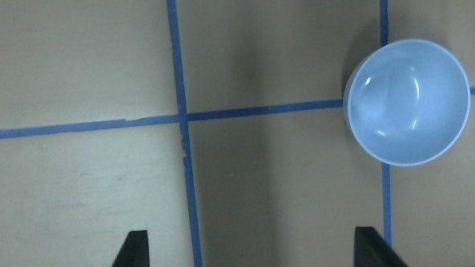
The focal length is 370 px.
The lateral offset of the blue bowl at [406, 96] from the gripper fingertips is 21.4 centimetres right.
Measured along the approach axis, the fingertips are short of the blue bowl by 29.7 centimetres.
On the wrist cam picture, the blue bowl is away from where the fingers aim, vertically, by 3.8 centimetres up.
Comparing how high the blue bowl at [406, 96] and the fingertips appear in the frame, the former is higher.
